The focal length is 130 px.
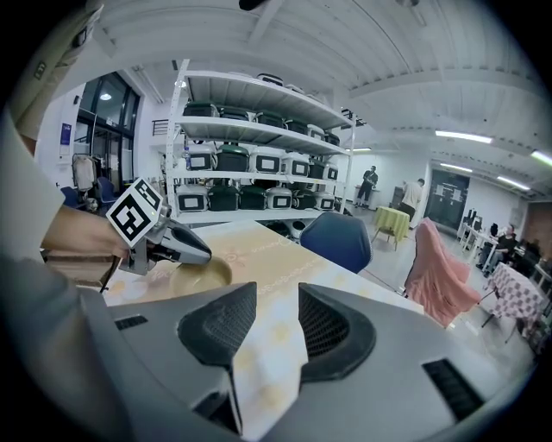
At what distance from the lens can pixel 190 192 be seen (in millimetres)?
1027

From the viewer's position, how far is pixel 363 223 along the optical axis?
0.729 metres

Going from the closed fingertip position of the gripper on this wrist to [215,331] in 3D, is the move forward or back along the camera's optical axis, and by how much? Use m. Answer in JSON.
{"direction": "back", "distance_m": 0.044}

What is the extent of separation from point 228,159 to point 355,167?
5.321 metres

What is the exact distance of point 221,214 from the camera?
1172 millimetres

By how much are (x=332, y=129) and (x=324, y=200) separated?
1137 mm

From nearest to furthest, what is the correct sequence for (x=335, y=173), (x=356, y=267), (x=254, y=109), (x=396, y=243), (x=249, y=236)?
(x=249, y=236)
(x=356, y=267)
(x=254, y=109)
(x=335, y=173)
(x=396, y=243)

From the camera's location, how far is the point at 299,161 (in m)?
1.258

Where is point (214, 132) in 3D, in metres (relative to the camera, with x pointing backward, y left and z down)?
(-1.079, 0.641, -0.882)

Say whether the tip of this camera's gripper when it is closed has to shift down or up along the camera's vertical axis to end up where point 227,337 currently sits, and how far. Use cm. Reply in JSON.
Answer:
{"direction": "down", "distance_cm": 2.3}

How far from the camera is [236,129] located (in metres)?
1.034

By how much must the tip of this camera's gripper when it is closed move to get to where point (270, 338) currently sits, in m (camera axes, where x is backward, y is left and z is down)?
(-0.068, 0.007, 0.144)

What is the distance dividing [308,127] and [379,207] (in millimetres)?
1924

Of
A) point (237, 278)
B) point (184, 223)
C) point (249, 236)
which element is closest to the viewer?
point (237, 278)

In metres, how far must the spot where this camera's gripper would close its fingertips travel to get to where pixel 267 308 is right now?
0.177

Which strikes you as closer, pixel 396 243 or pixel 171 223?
pixel 171 223

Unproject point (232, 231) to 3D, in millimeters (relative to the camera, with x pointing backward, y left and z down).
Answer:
(-561, 205, 47)

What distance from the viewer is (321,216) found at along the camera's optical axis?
0.836 meters

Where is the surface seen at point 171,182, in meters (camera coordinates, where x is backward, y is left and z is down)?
(-0.801, 0.809, -0.290)

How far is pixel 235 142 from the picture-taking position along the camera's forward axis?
1427mm

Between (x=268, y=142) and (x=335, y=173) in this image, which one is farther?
(x=335, y=173)

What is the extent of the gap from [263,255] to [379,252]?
2.457 metres

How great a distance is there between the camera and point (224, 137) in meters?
1.283

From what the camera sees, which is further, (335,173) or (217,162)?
(335,173)

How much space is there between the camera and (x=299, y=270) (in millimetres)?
354

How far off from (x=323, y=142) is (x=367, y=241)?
1.128 m

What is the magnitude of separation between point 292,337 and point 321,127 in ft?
7.482
